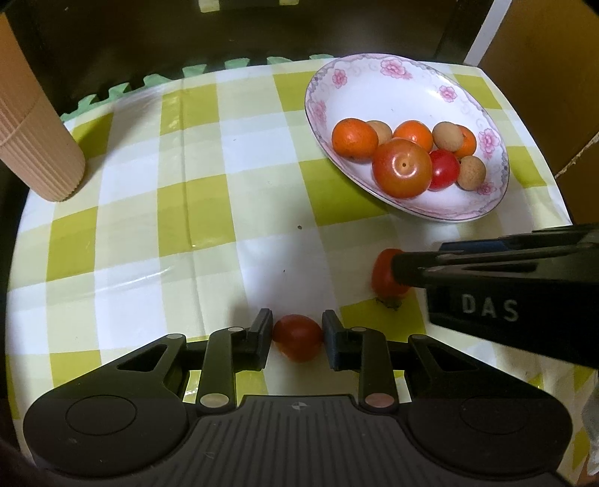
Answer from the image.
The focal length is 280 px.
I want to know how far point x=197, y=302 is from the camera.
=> Approx. 16.8 centimetres.
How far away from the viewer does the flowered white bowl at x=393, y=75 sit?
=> Approx. 22.3 centimetres.
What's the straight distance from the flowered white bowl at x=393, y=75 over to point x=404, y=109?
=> Approx. 4.0 centimetres.
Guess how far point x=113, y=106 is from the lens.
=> Approx. 21.5 centimetres.
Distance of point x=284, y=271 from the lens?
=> Approx. 17.9 centimetres.
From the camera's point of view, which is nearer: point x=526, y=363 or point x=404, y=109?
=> Point x=526, y=363.
